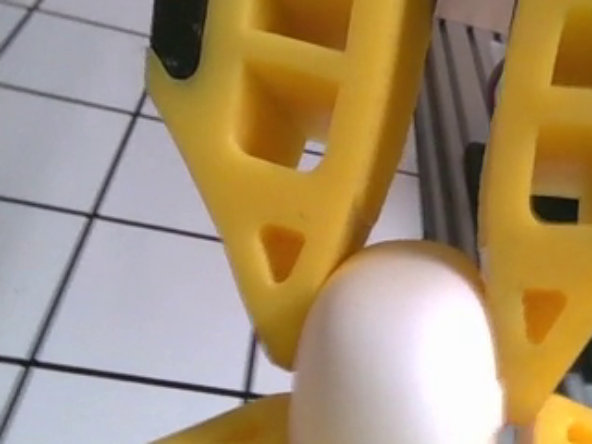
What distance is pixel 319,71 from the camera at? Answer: 76 mm.
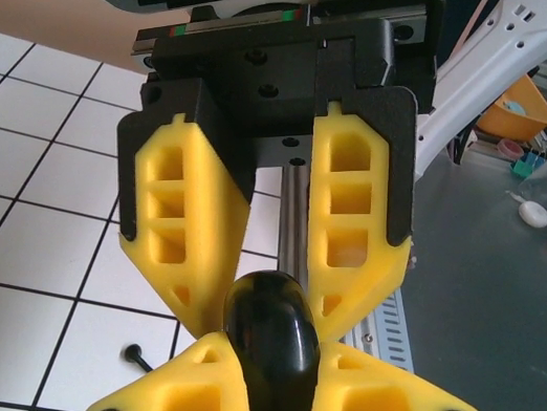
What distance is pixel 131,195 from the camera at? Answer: 121 mm.
